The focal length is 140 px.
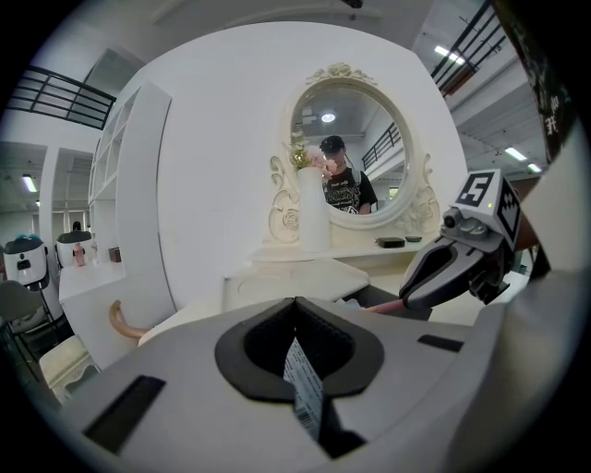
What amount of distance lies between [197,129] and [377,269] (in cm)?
100.1

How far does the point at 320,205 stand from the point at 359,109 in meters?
0.47

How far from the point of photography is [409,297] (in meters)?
0.12

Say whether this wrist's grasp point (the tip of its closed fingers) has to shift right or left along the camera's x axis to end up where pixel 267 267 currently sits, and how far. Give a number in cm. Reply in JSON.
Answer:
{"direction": "left", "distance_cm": 8.1}

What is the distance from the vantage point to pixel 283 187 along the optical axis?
0.47 meters

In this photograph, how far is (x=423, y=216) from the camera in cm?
39.8

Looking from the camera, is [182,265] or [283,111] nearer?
[283,111]

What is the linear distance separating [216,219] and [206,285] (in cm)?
34.5

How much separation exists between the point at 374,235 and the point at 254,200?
0.45 m

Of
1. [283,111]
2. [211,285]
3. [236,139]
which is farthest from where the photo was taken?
[211,285]

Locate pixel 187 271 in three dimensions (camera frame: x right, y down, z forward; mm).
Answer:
(-560, 202, 618)

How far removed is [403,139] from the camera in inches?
15.90

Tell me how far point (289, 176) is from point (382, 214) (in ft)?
1.12

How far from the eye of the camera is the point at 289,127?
1.391 ft

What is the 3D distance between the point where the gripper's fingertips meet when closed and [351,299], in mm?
113

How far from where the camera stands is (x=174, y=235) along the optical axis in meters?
0.61

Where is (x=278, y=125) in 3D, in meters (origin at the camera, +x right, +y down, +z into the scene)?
(-0.057, -0.390, 0.428)

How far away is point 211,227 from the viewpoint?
555 mm

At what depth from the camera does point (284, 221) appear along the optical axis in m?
0.47

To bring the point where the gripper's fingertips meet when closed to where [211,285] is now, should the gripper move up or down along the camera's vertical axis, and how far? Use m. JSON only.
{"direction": "down", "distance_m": 0.200}

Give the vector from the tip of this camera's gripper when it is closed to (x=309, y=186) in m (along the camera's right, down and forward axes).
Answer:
(0.035, -0.183, 0.261)

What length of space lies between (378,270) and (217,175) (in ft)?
2.35

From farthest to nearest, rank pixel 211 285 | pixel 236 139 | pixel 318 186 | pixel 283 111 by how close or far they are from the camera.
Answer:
pixel 211 285 > pixel 236 139 > pixel 283 111 > pixel 318 186

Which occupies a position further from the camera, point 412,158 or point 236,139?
point 236,139

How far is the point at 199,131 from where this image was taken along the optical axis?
0.52 metres

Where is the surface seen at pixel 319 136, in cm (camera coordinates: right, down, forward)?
(9.4, -36.6, 46.1)

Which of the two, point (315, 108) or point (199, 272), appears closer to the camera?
point (315, 108)
